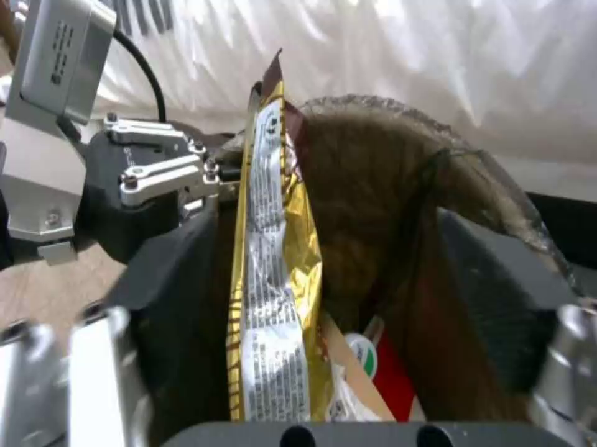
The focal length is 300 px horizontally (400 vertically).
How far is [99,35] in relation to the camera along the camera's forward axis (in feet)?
0.391

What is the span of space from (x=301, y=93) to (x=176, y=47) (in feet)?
0.839

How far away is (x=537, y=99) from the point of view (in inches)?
10.74

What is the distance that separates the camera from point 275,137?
160 millimetres

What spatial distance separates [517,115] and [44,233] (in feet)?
1.190

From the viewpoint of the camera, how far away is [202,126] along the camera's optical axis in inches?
22.49

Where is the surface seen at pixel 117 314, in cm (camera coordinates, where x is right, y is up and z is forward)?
(-4.6, -1.8, 7.5)

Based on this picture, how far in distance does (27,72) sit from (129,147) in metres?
0.052

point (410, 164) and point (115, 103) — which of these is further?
point (115, 103)

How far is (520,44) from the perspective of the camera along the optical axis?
10.33 inches

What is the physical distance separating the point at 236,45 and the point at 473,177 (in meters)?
0.396

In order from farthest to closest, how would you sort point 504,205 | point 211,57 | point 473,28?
point 211,57
point 473,28
point 504,205

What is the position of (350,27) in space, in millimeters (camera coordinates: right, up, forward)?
(58, 168, 350)

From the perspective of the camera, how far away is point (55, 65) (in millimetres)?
115

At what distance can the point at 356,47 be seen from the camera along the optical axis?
0.354 metres

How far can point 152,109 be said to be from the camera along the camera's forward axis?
2.016ft

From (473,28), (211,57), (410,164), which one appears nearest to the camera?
(410,164)

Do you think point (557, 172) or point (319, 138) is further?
point (557, 172)

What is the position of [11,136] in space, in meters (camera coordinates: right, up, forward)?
(-0.110, 0.024, 0.114)

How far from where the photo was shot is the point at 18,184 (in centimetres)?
11.4

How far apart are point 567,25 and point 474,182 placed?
0.565ft

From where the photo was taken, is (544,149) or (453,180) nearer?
(453,180)

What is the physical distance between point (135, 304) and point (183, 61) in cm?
52.6
